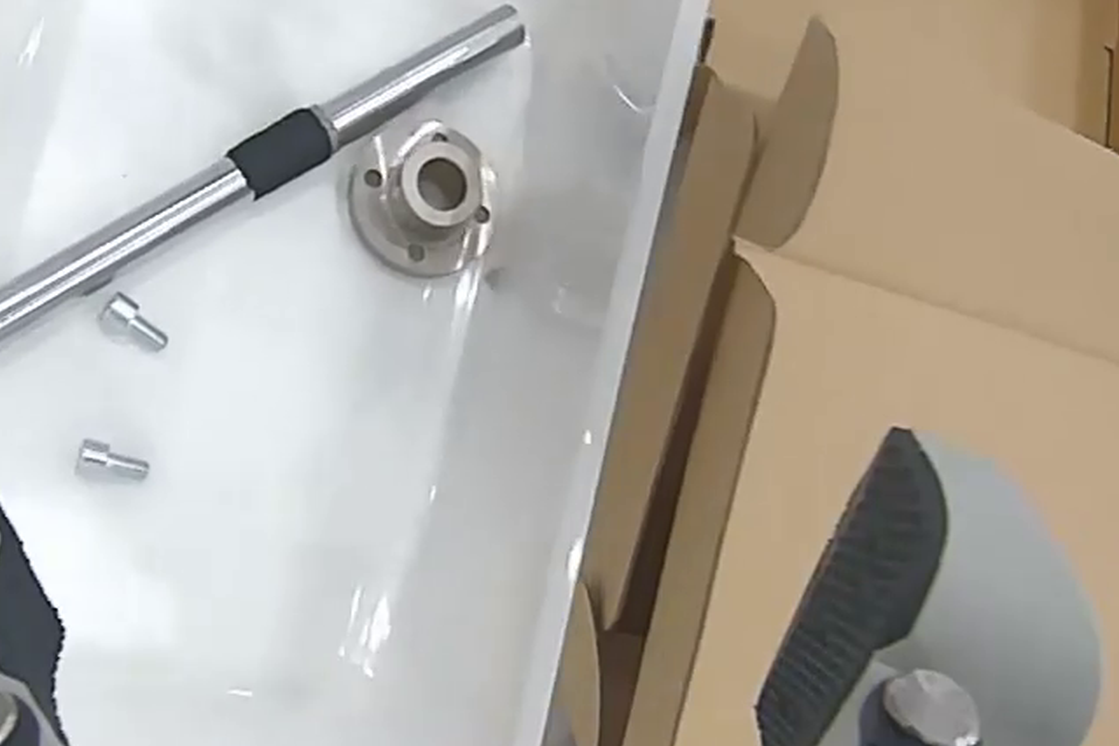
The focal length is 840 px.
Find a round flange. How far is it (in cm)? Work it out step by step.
Location: (417, 200)
Edge pixels: (403, 135), (443, 276)
Size in pixels = sqrt((443 - 403)^2 + (276 - 135)^2) = 147 px
Actual size ≈ 5.2 cm
Distance = focal length * actual size / size in pixels = 840 * 5.2 / 147 = 29.7 cm
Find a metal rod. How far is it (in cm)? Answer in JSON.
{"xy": [91, 264], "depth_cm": 26.9}
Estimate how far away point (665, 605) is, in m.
0.25
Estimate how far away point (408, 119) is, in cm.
30.9
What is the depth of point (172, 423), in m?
0.28
